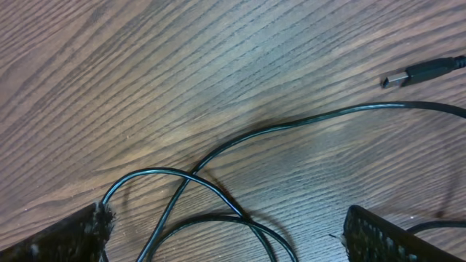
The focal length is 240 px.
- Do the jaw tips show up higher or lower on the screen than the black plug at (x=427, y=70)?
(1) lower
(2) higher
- (1)
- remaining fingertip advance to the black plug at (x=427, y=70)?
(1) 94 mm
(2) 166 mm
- (1)
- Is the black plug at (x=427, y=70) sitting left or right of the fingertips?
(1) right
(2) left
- (1)
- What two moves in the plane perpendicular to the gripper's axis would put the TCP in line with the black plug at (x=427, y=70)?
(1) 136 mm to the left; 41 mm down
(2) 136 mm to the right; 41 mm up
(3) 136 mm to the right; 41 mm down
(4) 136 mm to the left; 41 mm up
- (2)
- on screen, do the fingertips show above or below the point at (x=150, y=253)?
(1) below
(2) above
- (2)
